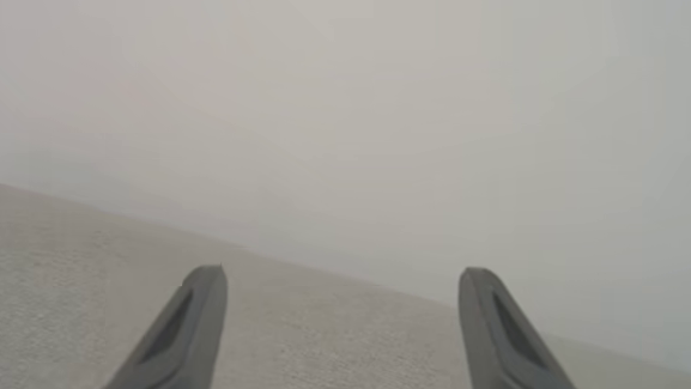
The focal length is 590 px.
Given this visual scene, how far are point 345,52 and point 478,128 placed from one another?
0.161 meters

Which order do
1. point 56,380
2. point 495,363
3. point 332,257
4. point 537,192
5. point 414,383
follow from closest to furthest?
point 495,363 → point 56,380 → point 414,383 → point 537,192 → point 332,257

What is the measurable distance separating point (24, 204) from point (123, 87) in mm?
230

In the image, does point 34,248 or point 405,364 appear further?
point 34,248

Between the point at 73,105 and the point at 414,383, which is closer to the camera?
the point at 414,383

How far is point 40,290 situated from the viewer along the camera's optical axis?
1.293ft

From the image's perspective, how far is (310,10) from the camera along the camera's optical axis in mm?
628

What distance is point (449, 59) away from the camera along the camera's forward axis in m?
0.601

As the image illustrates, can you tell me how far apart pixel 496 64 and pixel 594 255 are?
224mm

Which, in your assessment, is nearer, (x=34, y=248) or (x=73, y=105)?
(x=34, y=248)

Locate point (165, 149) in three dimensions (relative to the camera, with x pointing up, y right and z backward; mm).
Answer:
(57, -224, -734)

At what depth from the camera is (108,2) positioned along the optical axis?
2.285 feet

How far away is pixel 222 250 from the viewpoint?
51.2 centimetres

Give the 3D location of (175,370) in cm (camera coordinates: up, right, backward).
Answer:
(-2.4, -2.4, -8.0)

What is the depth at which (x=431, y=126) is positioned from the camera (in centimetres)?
62.6

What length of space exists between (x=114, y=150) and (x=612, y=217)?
0.596 meters

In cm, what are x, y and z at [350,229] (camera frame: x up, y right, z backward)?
(-4.1, 0.5, -69.2)

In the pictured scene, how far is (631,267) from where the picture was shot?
0.608 metres

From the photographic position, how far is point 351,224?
0.689 m

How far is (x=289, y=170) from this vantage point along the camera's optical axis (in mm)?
691

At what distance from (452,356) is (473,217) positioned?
0.273m

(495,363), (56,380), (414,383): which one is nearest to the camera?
(495,363)

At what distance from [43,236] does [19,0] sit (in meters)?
0.409
